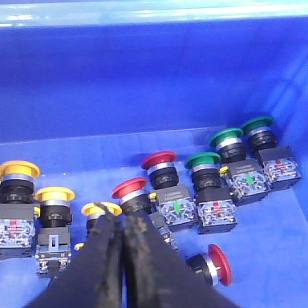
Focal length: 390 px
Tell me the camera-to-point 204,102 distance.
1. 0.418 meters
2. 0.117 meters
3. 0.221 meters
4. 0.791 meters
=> 1
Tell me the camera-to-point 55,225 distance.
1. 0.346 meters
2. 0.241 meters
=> 1
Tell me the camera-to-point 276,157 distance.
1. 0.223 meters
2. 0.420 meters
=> 2
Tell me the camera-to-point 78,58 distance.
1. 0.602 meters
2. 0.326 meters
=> 2
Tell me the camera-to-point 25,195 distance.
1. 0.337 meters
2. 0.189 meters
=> 1
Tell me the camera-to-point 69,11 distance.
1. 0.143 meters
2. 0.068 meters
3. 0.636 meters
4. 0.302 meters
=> 4
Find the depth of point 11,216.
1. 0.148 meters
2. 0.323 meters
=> 2
